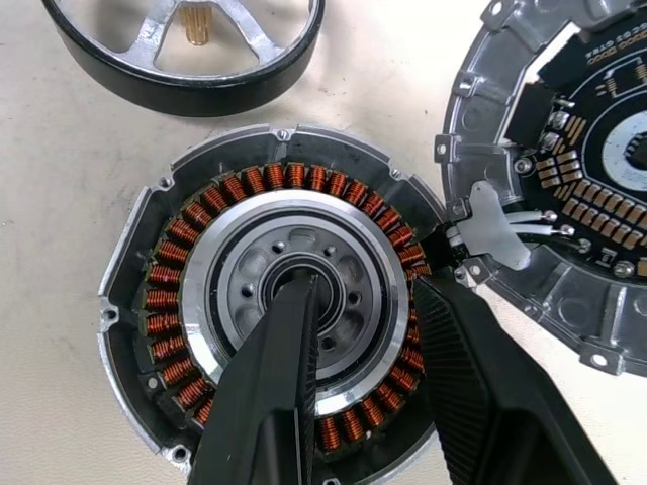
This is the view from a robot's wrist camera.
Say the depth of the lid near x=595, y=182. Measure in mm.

Approximately 88 millimetres.

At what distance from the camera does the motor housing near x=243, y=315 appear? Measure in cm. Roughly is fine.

Approximately 10 centimetres.

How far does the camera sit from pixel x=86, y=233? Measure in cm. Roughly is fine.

Approximately 12 centimetres.

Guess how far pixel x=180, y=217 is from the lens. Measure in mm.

Approximately 107 millimetres.

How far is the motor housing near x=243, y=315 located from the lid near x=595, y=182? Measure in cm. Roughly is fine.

Approximately 9 centimetres.

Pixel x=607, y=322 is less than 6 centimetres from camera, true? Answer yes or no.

No.

